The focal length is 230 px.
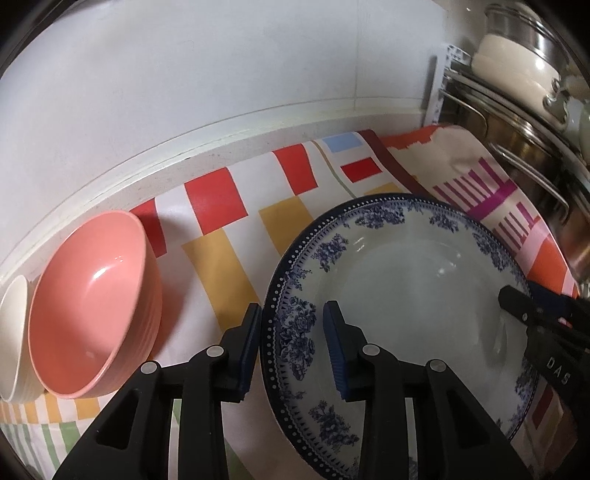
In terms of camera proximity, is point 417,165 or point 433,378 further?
point 417,165

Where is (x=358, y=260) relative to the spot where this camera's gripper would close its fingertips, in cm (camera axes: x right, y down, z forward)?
(4.5, -2.8, 1.8)

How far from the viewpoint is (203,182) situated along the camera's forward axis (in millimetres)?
183

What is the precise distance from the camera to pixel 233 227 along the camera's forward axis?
0.177m

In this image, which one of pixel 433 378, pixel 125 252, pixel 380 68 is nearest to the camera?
pixel 433 378

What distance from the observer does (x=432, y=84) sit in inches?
8.35

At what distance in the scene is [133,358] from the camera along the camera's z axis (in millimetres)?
81

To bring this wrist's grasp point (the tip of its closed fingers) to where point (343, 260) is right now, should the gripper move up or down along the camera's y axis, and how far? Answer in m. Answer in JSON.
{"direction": "up", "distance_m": 0.028}

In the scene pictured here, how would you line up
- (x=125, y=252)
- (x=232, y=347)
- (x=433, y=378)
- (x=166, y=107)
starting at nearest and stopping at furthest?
1. (x=433, y=378)
2. (x=232, y=347)
3. (x=125, y=252)
4. (x=166, y=107)

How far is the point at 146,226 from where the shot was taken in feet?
0.549

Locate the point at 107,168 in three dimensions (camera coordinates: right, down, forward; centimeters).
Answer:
(-17.6, -7.9, 15.3)

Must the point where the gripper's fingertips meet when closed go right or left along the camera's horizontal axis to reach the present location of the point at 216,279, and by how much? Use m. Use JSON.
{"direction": "left", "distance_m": 0.052}

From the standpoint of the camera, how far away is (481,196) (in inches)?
7.85

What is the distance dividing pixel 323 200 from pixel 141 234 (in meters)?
0.144

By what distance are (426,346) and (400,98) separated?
309 millimetres

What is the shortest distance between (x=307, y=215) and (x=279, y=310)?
88 mm

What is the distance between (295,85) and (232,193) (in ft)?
0.426

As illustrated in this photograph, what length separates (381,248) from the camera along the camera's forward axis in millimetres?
153

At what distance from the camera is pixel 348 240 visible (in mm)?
151

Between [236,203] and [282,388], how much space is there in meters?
0.145

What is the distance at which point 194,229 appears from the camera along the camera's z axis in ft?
0.574

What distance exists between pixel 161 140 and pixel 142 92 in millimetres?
53

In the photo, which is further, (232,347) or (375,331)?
(375,331)

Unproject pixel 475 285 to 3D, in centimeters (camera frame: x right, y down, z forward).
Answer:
(14.3, 2.7, 13.3)

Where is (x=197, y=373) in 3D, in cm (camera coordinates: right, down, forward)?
(-3.1, 4.1, 6.3)

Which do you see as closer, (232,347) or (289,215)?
(232,347)

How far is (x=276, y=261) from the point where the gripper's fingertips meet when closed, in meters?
0.040
